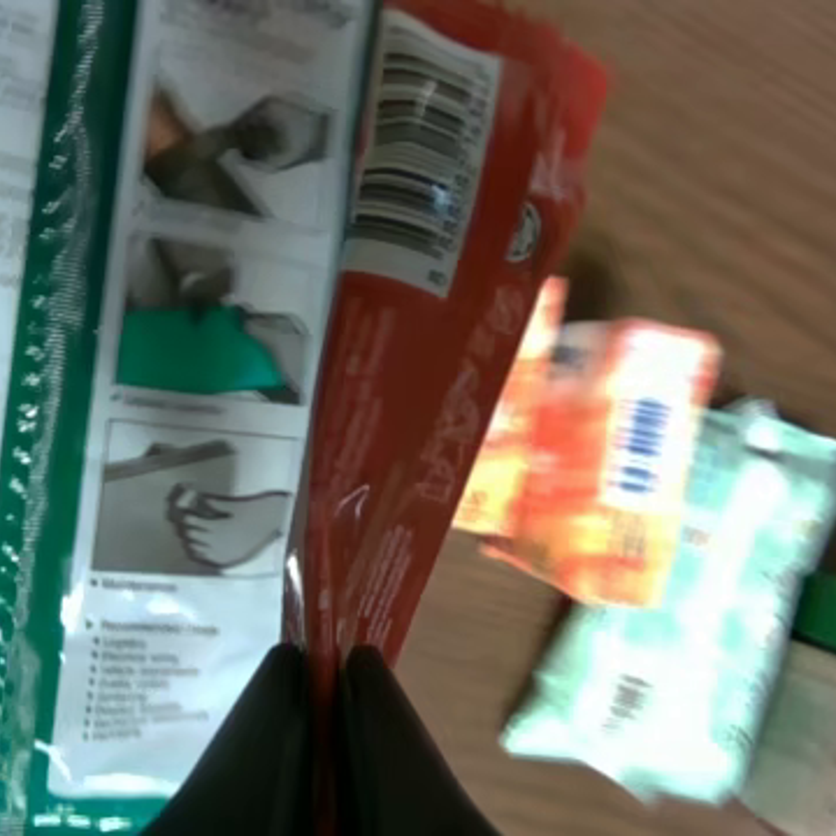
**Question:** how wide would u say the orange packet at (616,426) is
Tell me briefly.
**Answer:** The width of the orange packet at (616,426) is 1.6 inches.

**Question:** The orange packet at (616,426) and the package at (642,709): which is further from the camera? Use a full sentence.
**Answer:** Of the orange packet at (616,426) and the package at (642,709), the camera is farther from the package.

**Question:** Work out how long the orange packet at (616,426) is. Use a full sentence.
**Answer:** A ruler laid along the orange packet at (616,426) would read about 2.9 inches.

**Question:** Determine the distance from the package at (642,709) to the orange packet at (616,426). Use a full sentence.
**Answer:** The Euclidean distance from the package at (642,709) to the orange packet at (616,426) measures 4.2 inches.

